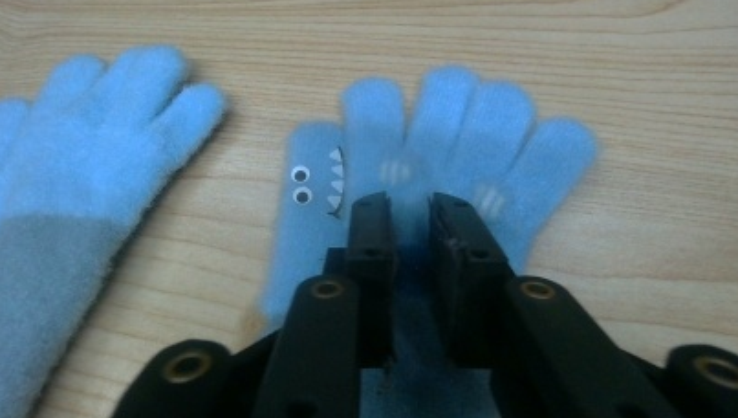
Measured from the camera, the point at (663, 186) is 11.9 centimetres away.
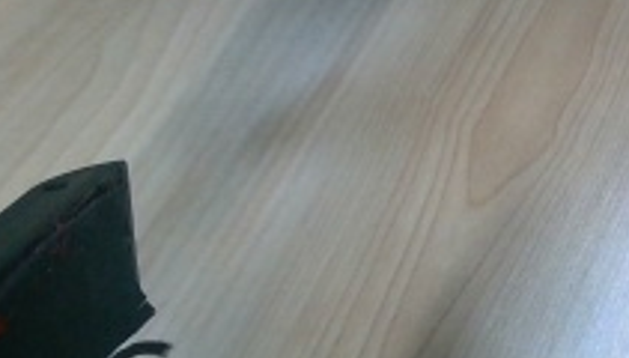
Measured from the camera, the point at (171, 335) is 17.9 centimetres away.
